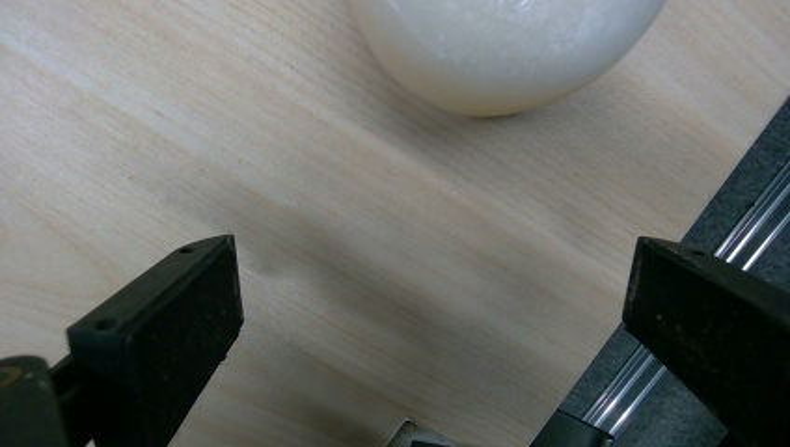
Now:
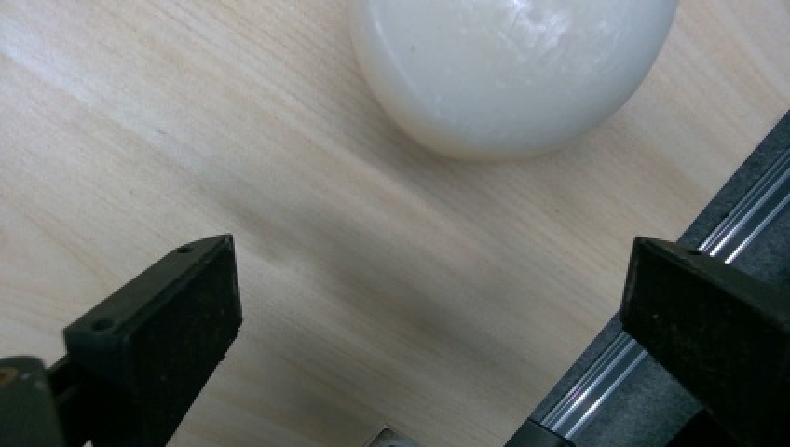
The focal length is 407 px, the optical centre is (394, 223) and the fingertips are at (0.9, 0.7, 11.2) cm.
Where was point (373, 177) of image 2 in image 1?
[379, 148]
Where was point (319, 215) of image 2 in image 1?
[325, 191]
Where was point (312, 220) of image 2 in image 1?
[317, 197]
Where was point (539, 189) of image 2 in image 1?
[556, 150]
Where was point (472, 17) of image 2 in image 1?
out of view
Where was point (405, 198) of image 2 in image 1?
[413, 168]
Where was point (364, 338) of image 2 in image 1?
[379, 323]
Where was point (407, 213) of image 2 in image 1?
[416, 185]
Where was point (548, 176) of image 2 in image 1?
[565, 136]
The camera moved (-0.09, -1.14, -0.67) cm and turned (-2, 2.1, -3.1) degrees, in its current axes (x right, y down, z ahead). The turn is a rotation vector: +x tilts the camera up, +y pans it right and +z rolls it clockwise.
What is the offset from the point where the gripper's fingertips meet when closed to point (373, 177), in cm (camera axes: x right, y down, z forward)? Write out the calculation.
Match in image 1: (379, 148)
Lens distortion: small
Without the rotation = (379, 148) rotated by (2, -2.1, 3.1) degrees = (368, 132)
Disparity in y = 132 − 177 = -45 px
Pixels from centre = 132 − 223 = -91 px
Depth = (focal length × move down − pixels from centre × move ahead) / disparity = (407 × (-1.14) − (-91) × (-0.67)) / (-45) = (-463.98 − 60.97) / (-45) = -524.95 / (-45) = 11.7 cm
Right of the camera = (x − centre x) × depth / focal length = (373 − 394) × 11.7 / 407 = -0.6 cm
Down from the camera = (y − centre y) × depth / focal length = (177 − 223) × 11.7 / 407 = -1.3 cm
Offset = (right, down, depth) − fingertips = (-0.6, -1.3, 11.7) − (0.9, 0.7, 11.2) = (-1.5, -2.0, 0.5) cm
Between the fingers? maybe
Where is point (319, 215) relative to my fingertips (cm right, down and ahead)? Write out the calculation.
Match in image 1: (325, 191)
Lens distortion: small
Without the rotation = (325, 191) rotated by (2, -2.1, 3.1) degrees = (312, 172)
Disparity in y = 172 − 215 = -43 px
Pixels from centre = 172 − 223 = -51 px
Depth = (focal length × move down − pixels from centre × move ahead) / disparity = (407 × (-1.14) − (-51) × (-0.67)) / (-43) = (-463.98 − 34.17) / (-43) = -498.15 / (-43) = 11.6 cm
Right of the camera = (x − centre x) × depth / focal length = (319 − 394) × 11.6 / 407 = -2.1 cm
Down from the camera = (y − centre y) × depth / focal length = (215 − 223) × 11.6 / 407 = -0.2 cm
Offset = (right, down, depth) − fingertips = (-2.1, -0.2, 11.6) − (0.9, 0.7, 11.2) = (-3.0, -0.9, 0.4) cm
Between the fingers? maybe
